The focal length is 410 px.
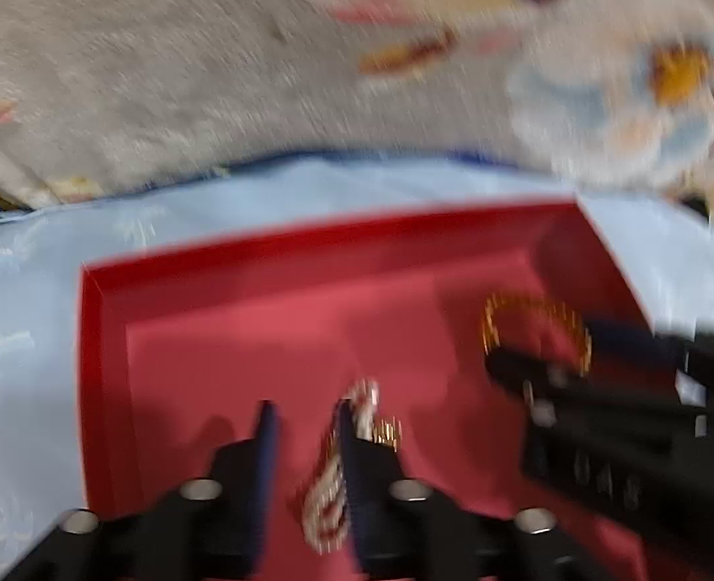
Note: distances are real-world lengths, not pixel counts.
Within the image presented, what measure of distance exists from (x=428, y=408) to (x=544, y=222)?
0.396 ft

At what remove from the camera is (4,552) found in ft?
0.346

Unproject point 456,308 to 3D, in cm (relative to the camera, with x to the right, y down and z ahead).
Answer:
(5.1, 0.9, 20.5)

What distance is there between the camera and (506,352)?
0.511 ft

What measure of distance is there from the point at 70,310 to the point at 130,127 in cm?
11.9

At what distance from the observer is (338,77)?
21.0 centimetres

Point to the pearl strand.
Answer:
(325, 494)

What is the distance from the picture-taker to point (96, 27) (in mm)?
148

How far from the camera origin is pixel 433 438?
0.168 metres

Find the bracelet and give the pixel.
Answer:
[539, 326]

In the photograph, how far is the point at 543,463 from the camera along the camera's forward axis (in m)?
0.093

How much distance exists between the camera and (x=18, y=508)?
0.120m

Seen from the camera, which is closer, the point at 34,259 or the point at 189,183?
the point at 34,259

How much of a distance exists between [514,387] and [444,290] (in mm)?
77

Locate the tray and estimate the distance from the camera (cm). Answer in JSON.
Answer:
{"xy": [239, 259], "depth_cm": 16.0}

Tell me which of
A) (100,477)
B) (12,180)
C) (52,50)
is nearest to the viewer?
(100,477)

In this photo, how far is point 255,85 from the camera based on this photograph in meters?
0.208

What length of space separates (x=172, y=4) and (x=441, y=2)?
0.442ft

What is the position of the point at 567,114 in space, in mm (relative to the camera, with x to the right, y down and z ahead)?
(148, -120, 237)

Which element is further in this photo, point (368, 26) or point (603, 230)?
point (603, 230)
